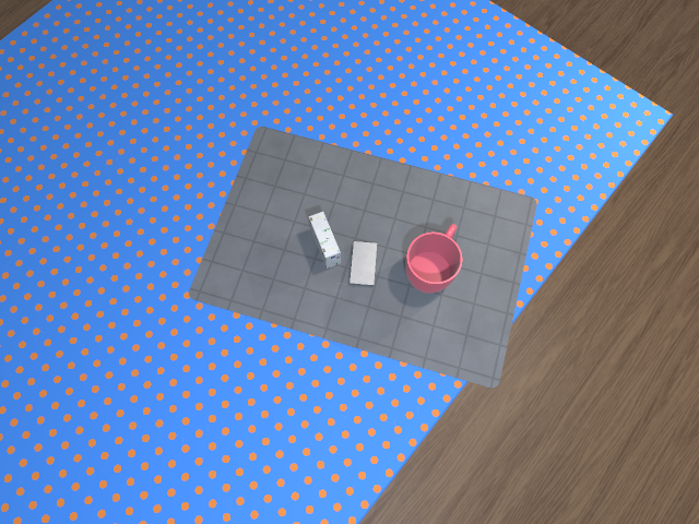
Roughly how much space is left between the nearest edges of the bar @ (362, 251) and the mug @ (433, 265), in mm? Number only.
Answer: 44
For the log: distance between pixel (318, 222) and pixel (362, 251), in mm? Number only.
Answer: 78
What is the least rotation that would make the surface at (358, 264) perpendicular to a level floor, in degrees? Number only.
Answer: 90
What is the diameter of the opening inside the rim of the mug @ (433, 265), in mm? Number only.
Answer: 69
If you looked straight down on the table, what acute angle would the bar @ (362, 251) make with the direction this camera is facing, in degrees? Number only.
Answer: 5
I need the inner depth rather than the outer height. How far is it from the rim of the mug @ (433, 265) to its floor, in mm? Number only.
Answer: 57
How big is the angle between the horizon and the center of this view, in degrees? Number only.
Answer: 70
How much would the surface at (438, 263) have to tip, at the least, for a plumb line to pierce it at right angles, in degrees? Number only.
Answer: 1
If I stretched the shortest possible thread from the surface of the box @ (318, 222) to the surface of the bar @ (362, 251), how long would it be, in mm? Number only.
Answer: 16
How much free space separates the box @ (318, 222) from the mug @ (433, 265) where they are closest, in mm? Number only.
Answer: 90
